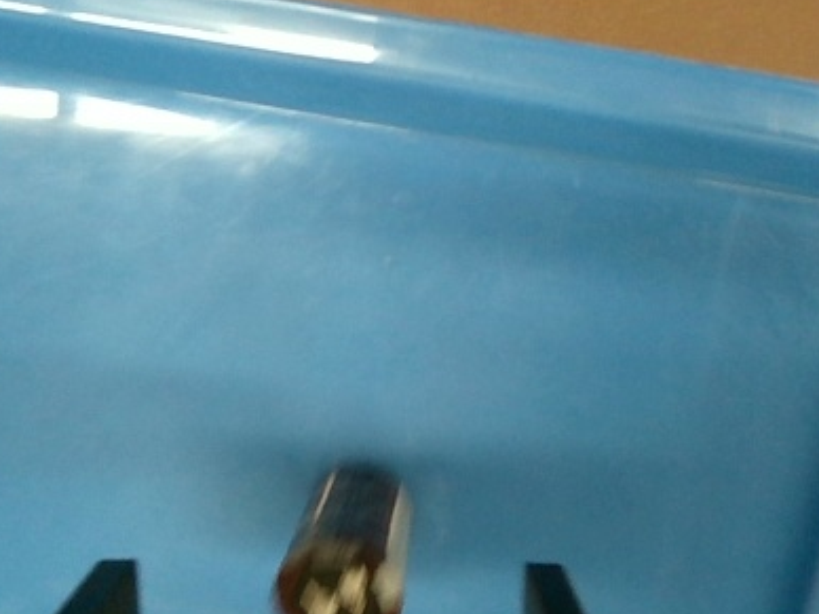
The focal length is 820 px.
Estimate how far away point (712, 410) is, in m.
0.220
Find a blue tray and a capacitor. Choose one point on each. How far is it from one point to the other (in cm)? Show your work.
Blue tray: pixel (81, 256), depth: about 22.4 cm
Capacitor: pixel (343, 572), depth: about 18.2 cm
Gap across the image: about 10.4 cm
Depth gap = 22.4 - 18.2 = 4.2 cm
Distance = sqrt(gap across the image^2 + depth gap^2) = sqrt(10.4^2 + 4.2^2) = 11.2 cm
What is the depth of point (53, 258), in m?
0.224
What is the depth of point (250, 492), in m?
0.235
